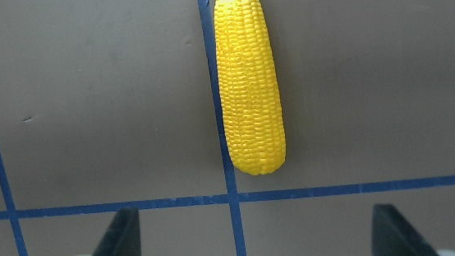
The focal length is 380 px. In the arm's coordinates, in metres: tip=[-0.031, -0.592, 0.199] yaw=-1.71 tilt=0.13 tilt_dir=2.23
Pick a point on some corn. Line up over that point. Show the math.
Corn: at (252, 119)
Spot straight below the gripper: (255, 111)
Gap right in the image ≈ -0.003 m
Gap up in the image ≈ -0.006 m
Image right, in the arm's axes = (cos(yaw), sin(yaw)) = (cos(-1.71), sin(-1.71)) = (-0.139, -0.990)
Image up, in the arm's axes = (-sin(yaw), cos(yaw)) = (0.990, -0.139)
Move = gap right × image right + gap up × image up = -0.003 × (-0.139, -0.990) + (-0.006) × (0.990, -0.139) = (-0.006, 0.004) m
New position = tip + move = (-0.031, -0.592) + (-0.006, 0.004) = (-0.037, -0.588) m
Distance to move = √((-0.006)² + 0.004²) = 0.007 m
Lined up already (within 0.02 m)? 0.007 < 0.02, so yes
